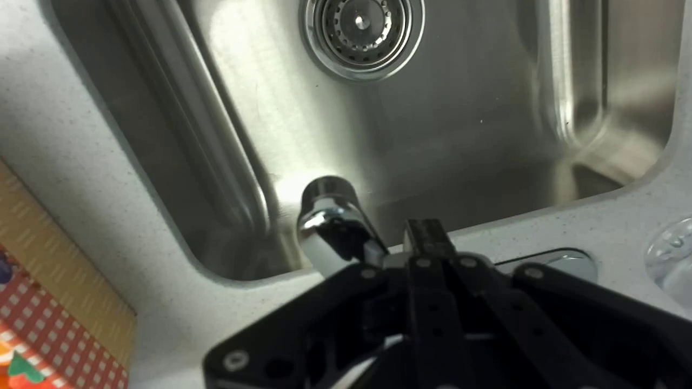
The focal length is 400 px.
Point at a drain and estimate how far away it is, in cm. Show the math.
Position in the image: (359, 30)
Opposite edges: (307, 40), (419, 40)
Apparent size = 419 - 307 = 112 px
Actual size ~ 11.2 cm
Depth = focal length * actual size / apparent size = 400 * 11.2 / 112 = 40.0 cm
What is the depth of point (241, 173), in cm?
42.8
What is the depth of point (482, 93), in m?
0.418
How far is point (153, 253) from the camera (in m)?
0.316
